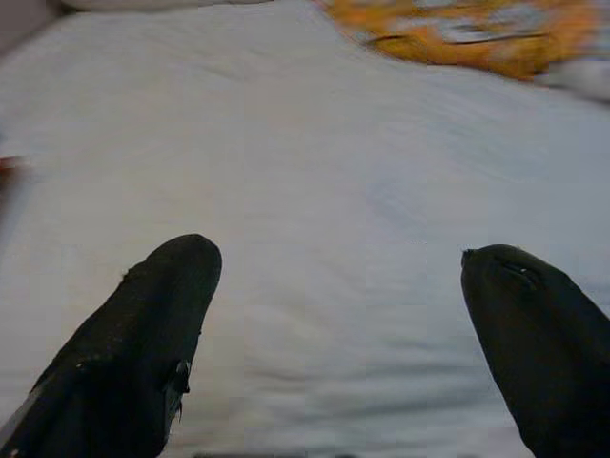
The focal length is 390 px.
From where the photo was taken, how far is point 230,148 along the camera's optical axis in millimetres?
505

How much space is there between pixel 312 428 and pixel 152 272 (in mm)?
290

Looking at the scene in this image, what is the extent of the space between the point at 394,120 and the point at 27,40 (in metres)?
0.848

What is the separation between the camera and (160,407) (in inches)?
2.70

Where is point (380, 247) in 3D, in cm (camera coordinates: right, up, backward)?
(6.8, -1.5, -37.0)

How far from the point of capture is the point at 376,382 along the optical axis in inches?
12.65

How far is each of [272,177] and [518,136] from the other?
32.2 cm

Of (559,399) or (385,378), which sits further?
(385,378)

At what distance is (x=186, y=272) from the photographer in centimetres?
8.1

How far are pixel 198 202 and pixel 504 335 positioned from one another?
0.383m

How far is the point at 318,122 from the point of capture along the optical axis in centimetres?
54.9

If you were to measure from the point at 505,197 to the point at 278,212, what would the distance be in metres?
0.243

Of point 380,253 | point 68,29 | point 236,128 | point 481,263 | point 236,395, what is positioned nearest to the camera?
point 481,263

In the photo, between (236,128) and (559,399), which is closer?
(559,399)

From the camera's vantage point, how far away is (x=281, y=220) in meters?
0.399

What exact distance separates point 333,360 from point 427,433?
0.099m

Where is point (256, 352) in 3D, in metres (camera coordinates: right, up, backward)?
(-0.042, -0.098, -0.318)

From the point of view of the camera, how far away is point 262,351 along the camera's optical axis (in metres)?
0.318

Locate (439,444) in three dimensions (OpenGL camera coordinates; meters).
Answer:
(0.106, -0.172, -0.316)

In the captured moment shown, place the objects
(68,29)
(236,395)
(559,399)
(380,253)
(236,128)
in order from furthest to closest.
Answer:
1. (68,29)
2. (236,128)
3. (380,253)
4. (236,395)
5. (559,399)

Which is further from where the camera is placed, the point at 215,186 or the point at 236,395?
the point at 215,186

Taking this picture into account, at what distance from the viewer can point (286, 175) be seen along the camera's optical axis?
1.501 ft

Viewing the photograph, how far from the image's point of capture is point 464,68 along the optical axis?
0.671 meters
